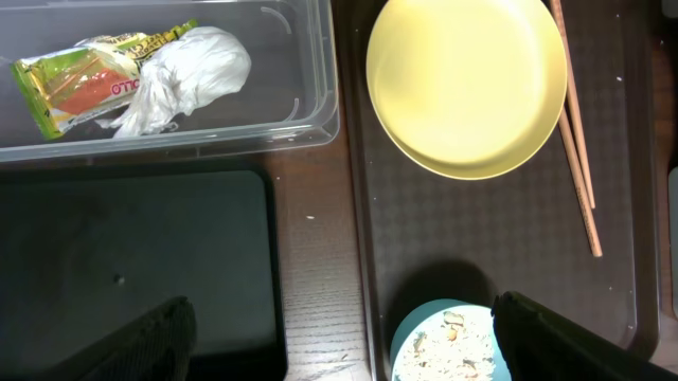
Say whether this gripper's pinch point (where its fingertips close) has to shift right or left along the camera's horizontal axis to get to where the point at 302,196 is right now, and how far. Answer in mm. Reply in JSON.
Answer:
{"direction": "left", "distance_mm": 33}

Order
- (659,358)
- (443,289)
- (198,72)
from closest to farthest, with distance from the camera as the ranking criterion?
(198,72)
(443,289)
(659,358)

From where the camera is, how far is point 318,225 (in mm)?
304

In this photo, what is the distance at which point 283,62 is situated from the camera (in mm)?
291

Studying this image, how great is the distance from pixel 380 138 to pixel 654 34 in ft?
0.980

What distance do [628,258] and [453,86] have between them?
0.836ft

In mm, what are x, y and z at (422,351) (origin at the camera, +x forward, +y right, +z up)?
(304, 71, -143)

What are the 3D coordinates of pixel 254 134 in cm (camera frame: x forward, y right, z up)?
(20.5, -5.2, 3.4)

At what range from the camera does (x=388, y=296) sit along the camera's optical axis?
314 mm

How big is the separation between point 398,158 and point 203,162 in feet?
0.549

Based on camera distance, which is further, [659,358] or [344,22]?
[659,358]

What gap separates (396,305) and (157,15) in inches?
12.61

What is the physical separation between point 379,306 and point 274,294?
9.5 centimetres

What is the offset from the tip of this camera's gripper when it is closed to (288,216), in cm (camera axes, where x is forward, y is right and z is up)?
(20.4, -4.5, 1.2)

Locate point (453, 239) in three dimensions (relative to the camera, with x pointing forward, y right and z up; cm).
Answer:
(32.1, 10.5, -4.5)

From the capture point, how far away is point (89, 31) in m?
0.269

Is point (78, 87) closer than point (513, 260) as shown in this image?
Yes

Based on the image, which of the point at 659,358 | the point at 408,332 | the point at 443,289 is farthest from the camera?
the point at 659,358

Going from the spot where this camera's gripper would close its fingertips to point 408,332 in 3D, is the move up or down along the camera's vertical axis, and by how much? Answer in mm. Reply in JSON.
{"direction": "down", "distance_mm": 86}

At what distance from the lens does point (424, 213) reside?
1.036ft

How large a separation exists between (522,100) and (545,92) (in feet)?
0.065

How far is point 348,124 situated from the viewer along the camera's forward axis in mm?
302

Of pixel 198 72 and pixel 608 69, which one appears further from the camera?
pixel 608 69

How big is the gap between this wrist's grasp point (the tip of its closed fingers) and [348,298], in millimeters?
224

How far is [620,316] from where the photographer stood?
1.147 feet

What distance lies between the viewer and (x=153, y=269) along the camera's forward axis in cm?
28.4

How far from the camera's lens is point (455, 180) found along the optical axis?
31.9cm
